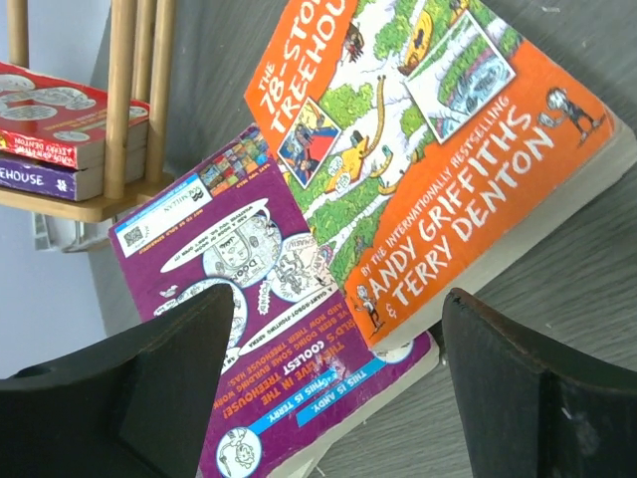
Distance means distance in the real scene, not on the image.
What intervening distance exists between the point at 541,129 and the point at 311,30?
0.153 metres

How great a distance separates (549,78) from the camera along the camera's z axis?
0.142 meters

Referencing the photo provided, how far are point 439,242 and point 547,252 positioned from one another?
52 millimetres

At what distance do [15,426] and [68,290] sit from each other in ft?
2.797

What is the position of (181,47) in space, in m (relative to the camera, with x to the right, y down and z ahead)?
(-0.136, -0.191, 0.437)

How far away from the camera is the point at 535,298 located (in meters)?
0.186

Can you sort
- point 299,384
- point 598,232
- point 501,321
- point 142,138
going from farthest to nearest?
1. point 142,138
2. point 299,384
3. point 598,232
4. point 501,321

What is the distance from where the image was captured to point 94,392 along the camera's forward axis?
2.82 inches

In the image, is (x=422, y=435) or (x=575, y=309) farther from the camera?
(x=422, y=435)

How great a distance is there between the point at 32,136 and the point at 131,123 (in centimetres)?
8.2

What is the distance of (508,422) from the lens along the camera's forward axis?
3.49 inches

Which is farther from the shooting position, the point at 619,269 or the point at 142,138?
the point at 142,138

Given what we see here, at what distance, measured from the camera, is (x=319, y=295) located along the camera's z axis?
235 millimetres

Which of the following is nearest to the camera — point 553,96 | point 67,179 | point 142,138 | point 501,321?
point 501,321

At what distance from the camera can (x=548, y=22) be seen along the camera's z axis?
176mm

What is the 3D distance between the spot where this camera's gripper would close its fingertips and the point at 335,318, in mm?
80

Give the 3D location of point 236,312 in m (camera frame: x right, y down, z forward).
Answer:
(-0.046, 0.041, 0.244)

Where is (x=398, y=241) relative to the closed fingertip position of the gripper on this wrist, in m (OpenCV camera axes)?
(0.029, -0.019, 0.038)

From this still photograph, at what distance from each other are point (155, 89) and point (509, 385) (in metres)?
0.384

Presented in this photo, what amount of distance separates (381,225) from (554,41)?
10.6 centimetres

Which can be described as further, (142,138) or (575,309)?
(142,138)

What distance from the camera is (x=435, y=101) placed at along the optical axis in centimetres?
17.9

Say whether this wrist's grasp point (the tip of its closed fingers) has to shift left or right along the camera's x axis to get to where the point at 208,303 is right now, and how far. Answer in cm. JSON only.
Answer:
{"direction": "left", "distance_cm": 3.8}

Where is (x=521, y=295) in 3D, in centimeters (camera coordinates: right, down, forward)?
(9.3, 2.6, 19.1)

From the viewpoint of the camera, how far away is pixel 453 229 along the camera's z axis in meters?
0.167

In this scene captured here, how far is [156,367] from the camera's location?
0.094 metres

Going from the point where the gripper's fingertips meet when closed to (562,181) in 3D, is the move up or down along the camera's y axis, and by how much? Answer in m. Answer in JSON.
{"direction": "up", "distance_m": 0.039}
